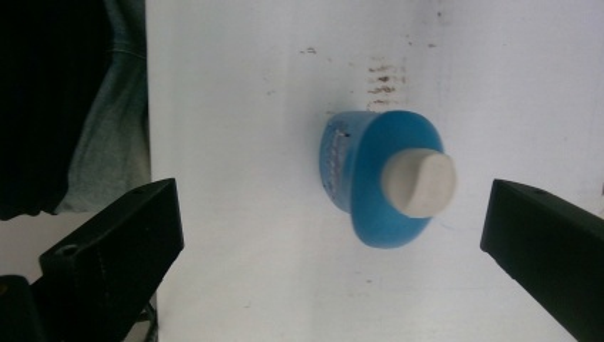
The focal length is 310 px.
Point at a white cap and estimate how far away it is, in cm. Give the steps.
Position in the image: (418, 173)
Edge pixels: (382, 183), (455, 183)
Apparent size = 455 - 382 = 73 px
Physical size ~ 3.2 cm
Distance = focal length * physical size / apparent size = 310 * 3.2 / 73 = 13.6 cm
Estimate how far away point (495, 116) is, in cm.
33.2
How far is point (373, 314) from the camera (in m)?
0.357
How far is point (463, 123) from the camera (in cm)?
33.2
